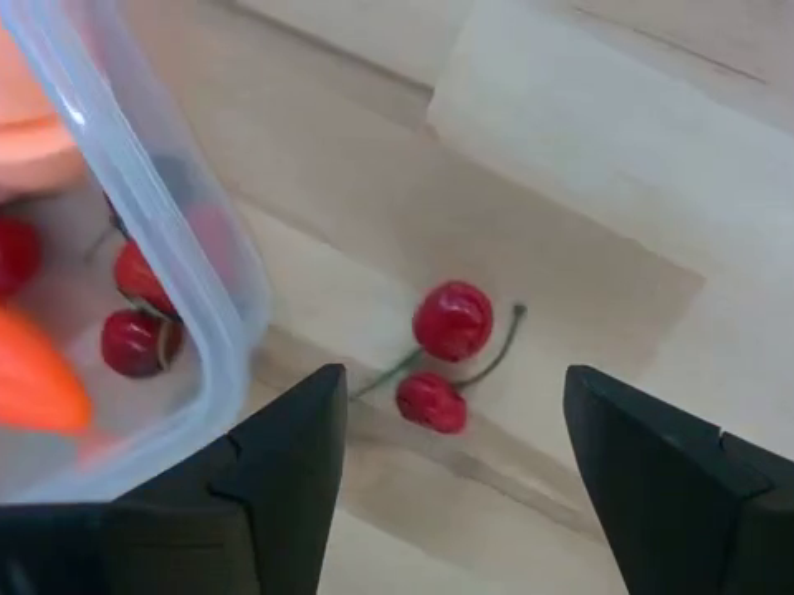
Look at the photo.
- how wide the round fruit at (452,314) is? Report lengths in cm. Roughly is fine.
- roughly 2 cm
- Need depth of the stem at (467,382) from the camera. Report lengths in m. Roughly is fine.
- roughly 0.18 m
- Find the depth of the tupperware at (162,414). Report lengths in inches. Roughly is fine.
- roughly 8 in
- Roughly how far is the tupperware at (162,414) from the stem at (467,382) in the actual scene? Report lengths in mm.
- roughly 115 mm
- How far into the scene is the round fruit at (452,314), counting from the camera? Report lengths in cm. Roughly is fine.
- roughly 16 cm
